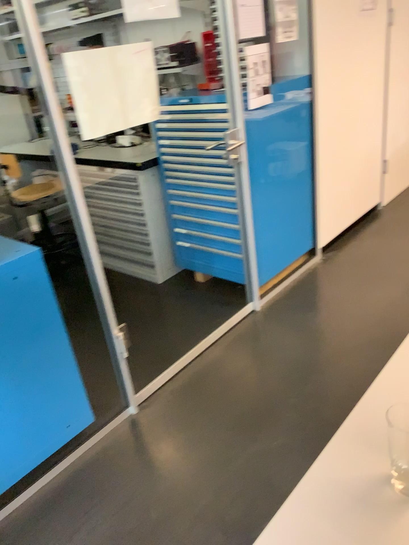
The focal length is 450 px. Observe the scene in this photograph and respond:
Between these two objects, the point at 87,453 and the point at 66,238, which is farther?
the point at 66,238

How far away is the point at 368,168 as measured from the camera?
367 centimetres

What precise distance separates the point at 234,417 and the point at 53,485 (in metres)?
0.80

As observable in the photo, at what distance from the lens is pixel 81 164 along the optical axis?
3.34 meters

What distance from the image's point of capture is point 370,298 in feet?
9.00

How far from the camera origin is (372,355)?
7.46 feet

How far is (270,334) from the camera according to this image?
8.45 feet

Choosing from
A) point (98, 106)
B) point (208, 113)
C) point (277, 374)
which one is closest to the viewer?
point (98, 106)

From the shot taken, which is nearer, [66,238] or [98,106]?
[98,106]

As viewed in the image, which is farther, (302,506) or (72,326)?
(72,326)

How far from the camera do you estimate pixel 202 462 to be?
1.83 metres

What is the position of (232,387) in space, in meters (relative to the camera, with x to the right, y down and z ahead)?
(0.14, 0.59, 2.21)

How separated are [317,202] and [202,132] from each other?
0.97 m

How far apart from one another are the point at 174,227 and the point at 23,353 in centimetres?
172

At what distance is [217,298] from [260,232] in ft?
1.87

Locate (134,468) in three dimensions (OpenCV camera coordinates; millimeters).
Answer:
(-283, 824, 1846)

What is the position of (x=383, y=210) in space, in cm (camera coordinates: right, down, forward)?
(157, -49, 395)

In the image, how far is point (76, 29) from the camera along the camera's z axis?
3861mm

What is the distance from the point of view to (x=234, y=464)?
1.80 metres

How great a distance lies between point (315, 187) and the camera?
3.06 metres

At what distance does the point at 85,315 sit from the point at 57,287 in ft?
1.67

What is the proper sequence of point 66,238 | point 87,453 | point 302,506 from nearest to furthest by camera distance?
point 302,506 < point 87,453 < point 66,238

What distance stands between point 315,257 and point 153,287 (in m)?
1.20
